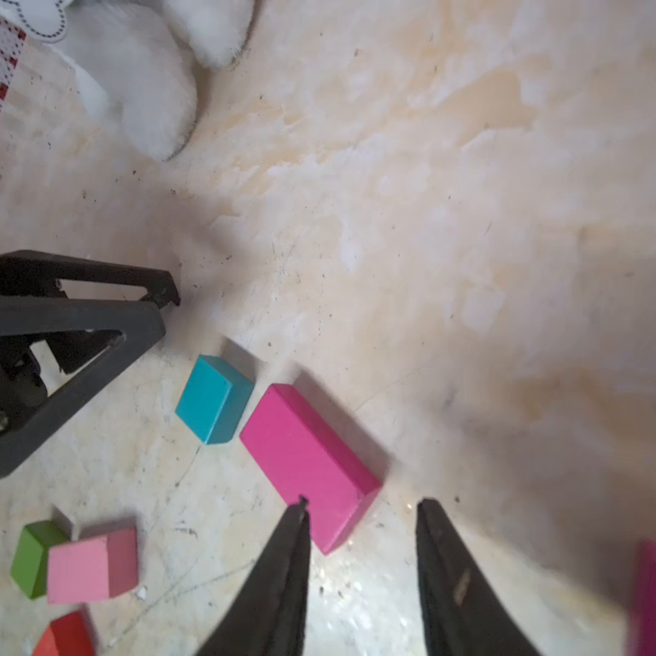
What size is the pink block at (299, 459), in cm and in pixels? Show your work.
Actual span ≈ 6.0 cm
Edges: (254, 410), (356, 522)
Apparent span = √((356 - 254)² + (522 - 410)²) = 151 px
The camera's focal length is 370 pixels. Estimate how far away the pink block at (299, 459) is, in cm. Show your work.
Distance = focal length · actual span / apparent span = 370 · 6.0 / 151 = 14.7 cm
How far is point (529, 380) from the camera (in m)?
0.12
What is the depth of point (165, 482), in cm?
20.0
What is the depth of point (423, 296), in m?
0.15
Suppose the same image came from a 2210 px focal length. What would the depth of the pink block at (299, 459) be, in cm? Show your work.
Distance = focal length · actual span / apparent span = 2210 · 6.0 / 151 = 87.8 cm
